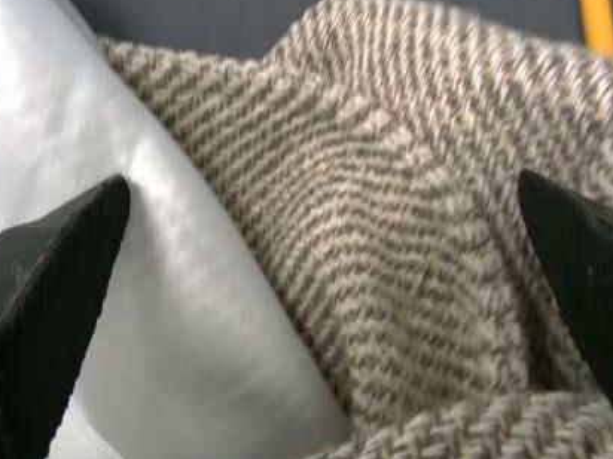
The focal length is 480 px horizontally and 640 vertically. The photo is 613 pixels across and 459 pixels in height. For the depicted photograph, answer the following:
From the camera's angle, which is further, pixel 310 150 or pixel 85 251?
pixel 310 150

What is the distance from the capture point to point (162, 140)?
0.13m

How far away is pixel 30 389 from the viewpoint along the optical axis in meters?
0.08

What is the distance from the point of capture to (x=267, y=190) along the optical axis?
5.92 inches

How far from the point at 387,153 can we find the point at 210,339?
61 mm

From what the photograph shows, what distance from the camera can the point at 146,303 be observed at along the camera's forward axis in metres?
0.13

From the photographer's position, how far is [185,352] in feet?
0.42

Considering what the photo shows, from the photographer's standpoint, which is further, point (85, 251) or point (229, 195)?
point (229, 195)

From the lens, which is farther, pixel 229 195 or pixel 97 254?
pixel 229 195

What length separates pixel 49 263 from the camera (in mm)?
87

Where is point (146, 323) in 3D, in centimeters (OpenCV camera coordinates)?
(-4.2, 1.8, 12.6)

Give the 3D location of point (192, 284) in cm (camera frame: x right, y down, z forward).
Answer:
(-3.0, 1.1, 12.6)

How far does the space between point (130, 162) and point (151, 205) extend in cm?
1.0

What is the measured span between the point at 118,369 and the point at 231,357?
0.03 m

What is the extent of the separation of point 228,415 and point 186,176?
1.96 inches

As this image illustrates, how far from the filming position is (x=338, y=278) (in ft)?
0.46

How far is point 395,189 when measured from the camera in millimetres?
134

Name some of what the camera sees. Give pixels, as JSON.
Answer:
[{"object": "knit garment", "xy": [438, 205]}]
